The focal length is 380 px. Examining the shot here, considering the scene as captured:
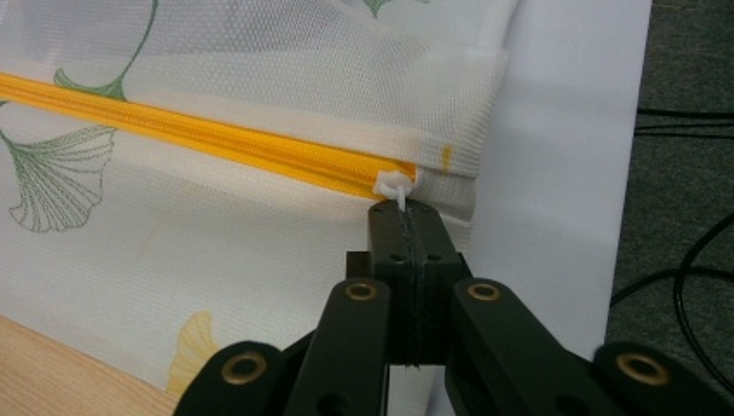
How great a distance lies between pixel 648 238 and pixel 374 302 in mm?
847

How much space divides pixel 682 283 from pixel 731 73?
49.1 centimetres

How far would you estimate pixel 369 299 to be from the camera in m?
0.070

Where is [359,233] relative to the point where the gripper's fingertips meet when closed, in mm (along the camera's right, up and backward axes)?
(-11, -3, -32)

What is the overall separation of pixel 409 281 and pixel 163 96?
0.160 metres

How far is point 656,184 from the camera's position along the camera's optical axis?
0.756 metres

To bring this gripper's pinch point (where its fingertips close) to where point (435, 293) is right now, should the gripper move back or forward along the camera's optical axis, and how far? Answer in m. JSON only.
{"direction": "back", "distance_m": 0.033}

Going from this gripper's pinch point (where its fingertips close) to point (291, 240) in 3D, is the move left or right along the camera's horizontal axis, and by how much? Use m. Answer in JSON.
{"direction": "left", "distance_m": 0.040}

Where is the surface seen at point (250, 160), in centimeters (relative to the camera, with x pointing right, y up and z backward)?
(-5.0, 2.0, -16.3)

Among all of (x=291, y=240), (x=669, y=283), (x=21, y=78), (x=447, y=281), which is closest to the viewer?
(x=447, y=281)

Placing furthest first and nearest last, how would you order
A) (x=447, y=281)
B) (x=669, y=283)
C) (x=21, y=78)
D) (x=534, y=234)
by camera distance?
(x=669, y=283) > (x=21, y=78) > (x=534, y=234) > (x=447, y=281)

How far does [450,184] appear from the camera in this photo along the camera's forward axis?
0.122 m

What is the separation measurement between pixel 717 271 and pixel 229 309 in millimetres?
868

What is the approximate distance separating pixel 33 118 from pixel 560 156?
25.9 centimetres

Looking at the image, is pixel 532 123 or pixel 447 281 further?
pixel 532 123

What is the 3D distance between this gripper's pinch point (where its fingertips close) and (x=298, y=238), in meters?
0.057

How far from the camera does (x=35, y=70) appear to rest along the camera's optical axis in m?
0.208

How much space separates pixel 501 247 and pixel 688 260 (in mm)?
796

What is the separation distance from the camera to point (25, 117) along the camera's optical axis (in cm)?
20.3

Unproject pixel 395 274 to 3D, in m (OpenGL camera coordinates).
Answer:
(0.006, -0.014, -0.079)

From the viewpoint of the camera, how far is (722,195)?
725 millimetres

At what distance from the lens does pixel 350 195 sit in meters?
0.142

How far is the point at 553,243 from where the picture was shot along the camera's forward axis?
5.10 inches

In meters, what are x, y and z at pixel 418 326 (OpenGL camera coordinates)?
(0.011, -0.025, -0.080)

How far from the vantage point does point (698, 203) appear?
72.6 cm

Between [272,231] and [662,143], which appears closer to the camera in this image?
[272,231]

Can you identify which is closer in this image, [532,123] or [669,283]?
[532,123]
